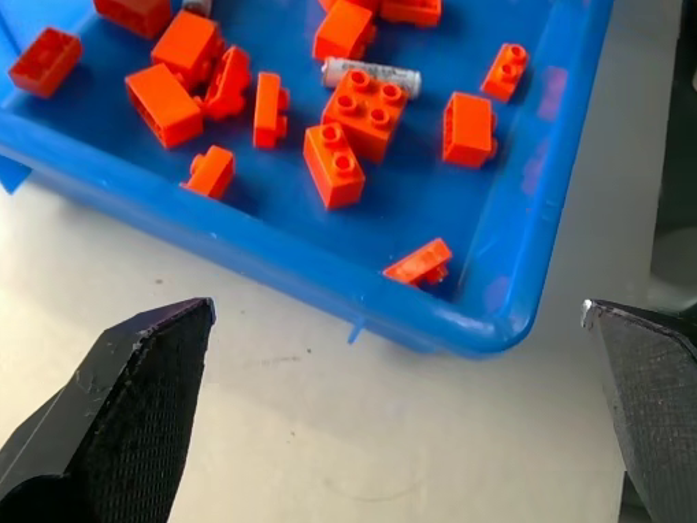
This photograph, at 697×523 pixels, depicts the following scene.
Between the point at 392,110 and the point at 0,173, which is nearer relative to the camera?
the point at 0,173

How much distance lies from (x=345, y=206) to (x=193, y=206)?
0.273ft

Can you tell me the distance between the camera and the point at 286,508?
0.179 meters

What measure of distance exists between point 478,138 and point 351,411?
5.12 inches

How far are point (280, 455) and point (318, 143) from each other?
121 mm

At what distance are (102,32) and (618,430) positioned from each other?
0.260 m

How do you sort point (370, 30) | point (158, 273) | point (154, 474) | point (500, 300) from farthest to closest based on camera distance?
1. point (370, 30)
2. point (158, 273)
3. point (500, 300)
4. point (154, 474)

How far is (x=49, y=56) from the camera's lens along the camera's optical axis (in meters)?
0.223

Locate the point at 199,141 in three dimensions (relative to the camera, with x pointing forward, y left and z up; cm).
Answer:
(23.1, 6.4, 5.1)

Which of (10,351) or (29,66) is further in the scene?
(29,66)

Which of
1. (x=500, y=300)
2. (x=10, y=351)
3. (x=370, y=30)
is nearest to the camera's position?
(x=500, y=300)

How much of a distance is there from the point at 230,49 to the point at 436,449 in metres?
0.185

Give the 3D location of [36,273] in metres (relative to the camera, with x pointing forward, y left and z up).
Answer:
(0.201, 0.117, -0.004)

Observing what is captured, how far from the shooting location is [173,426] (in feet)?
0.259

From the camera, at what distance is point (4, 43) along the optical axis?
0.700 feet

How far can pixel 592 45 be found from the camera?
217 mm

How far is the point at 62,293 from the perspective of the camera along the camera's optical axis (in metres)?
0.199

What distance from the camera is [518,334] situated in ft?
0.517

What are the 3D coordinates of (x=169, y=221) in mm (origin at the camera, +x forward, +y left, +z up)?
(161, 53, 12)

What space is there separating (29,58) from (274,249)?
0.148m

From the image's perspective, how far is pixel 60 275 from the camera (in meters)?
0.202

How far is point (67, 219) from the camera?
0.212 meters

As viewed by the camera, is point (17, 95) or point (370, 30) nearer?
point (17, 95)
